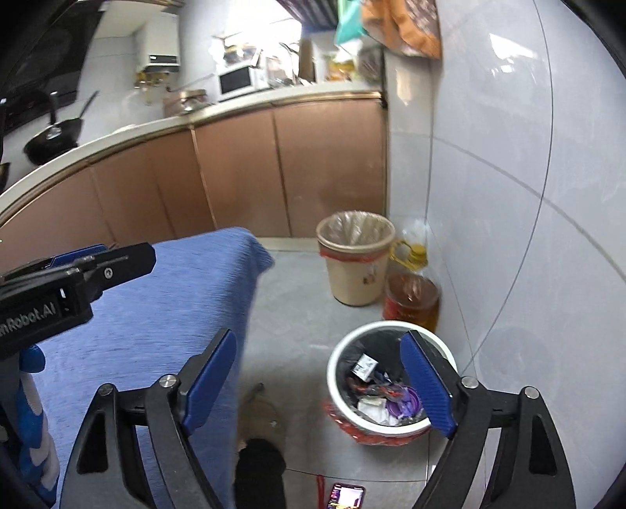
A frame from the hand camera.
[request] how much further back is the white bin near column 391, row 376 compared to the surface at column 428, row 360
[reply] approximately 46.2 centimetres
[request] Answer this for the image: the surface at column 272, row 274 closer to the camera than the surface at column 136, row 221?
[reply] no
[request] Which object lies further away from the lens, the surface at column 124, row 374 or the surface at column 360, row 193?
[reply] the surface at column 360, row 193
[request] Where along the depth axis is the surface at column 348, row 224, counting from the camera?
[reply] approximately 93.1 centimetres
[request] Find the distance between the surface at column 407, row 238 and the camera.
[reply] approximately 84.4 centimetres
